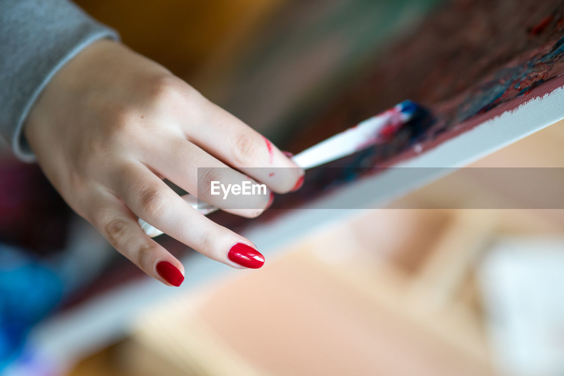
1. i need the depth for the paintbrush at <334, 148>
0.228 m
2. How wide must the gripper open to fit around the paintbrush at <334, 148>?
0.011 m
